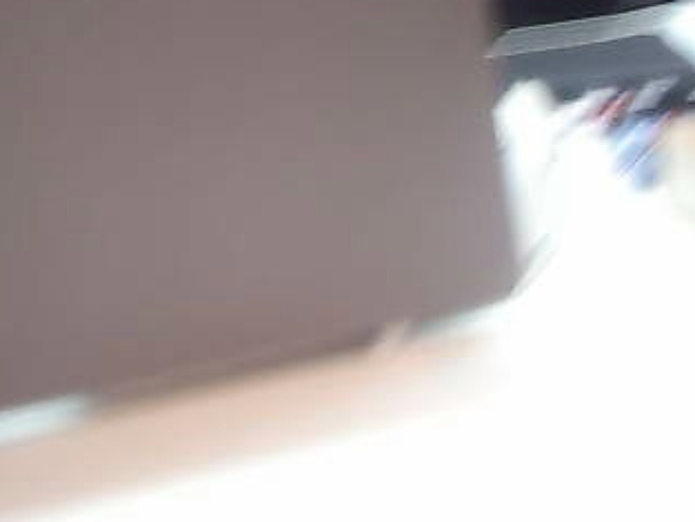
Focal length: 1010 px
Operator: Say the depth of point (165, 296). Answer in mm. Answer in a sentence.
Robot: Its depth is about 670 mm.
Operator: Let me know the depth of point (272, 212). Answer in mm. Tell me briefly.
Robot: Maybe 657 mm.
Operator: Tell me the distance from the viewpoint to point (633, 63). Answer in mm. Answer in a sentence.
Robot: I'd estimate 1211 mm.
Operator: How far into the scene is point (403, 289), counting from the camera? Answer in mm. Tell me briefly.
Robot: Somewhere near 703 mm.
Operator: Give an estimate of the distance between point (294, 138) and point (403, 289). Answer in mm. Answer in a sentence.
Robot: The distance is about 138 mm.
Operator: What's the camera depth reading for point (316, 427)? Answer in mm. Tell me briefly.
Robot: Roughly 658 mm from the viewpoint.
